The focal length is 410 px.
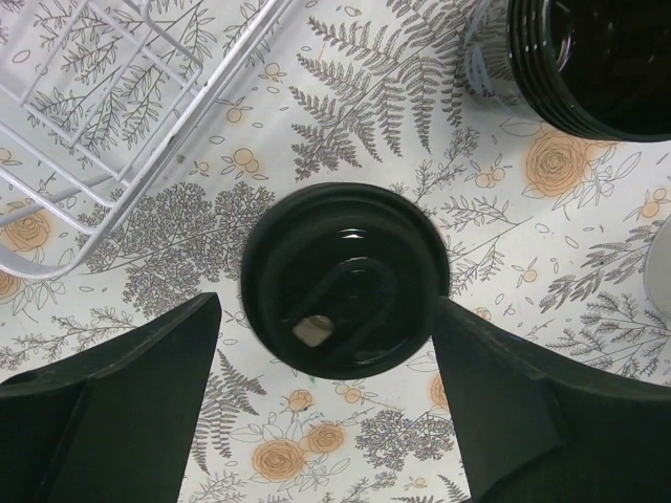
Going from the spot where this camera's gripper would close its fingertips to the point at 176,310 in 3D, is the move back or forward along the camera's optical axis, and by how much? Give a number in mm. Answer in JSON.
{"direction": "back", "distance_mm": 24}

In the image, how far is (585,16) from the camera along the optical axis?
7.93 inches

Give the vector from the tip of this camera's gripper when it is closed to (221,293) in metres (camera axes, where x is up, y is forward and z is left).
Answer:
(-0.008, 0.123, 0.069)

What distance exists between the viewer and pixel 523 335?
296mm

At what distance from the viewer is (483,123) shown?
24.9 centimetres

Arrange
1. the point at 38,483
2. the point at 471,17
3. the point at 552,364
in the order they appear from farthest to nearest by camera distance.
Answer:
the point at 471,17, the point at 552,364, the point at 38,483

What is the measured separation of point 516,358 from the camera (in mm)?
88

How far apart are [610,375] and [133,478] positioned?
0.100 meters

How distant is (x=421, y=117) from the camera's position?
24.6 cm

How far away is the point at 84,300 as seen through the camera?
0.879ft

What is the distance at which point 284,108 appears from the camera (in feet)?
0.787

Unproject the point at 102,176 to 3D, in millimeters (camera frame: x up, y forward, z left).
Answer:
(47, 244, 134)

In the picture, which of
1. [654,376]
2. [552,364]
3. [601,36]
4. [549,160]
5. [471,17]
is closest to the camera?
[552,364]

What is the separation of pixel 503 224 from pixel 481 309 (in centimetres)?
6.1

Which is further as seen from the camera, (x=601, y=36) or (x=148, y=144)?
(x=148, y=144)

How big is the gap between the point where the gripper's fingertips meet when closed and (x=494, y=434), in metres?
0.072

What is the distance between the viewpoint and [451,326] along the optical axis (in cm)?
12.6

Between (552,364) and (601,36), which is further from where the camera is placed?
(601,36)

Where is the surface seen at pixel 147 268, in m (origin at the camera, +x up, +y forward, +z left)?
(-0.009, 0.264, 0.116)

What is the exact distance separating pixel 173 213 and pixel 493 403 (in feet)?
0.713

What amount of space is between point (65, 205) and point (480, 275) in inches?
10.62

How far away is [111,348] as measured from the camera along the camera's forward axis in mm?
93

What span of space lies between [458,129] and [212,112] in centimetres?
14.7

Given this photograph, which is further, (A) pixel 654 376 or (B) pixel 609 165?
(A) pixel 654 376

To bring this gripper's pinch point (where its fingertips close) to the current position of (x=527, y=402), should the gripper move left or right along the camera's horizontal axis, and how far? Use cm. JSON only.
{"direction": "right", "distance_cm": 4.0}

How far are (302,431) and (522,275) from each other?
196 millimetres

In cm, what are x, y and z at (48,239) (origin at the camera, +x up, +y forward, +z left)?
(1.0, 25.5, 17.5)
